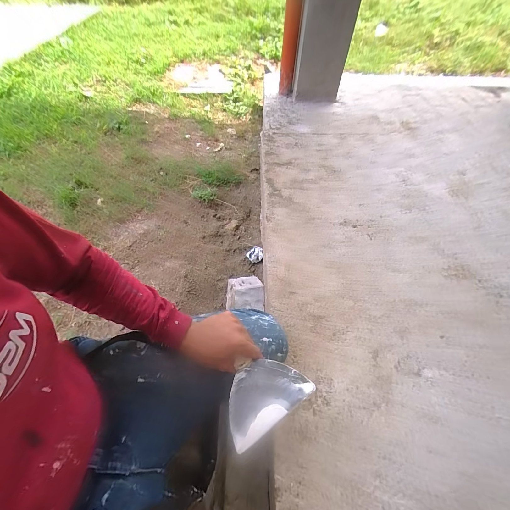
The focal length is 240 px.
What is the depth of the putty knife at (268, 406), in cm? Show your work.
Edges: (235, 451), (313, 383)
Actual size across the view ≈ 16.6 cm
Apparent size = √((313 − 235)² + (451 − 383)²) = 103 px
Depth = focal length × actual size / apparent size = 240 × 16.6 / 103 = 38.7 cm
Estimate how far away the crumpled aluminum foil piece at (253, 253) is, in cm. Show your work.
Edges: (254, 245), (254, 263)
Actual size across the view ≈ 6.8 cm
Apparent size = 263 − 245 = 18 px
Depth = focal length × actual size / apparent size = 240 × 6.8 / 18 = 90.7 cm
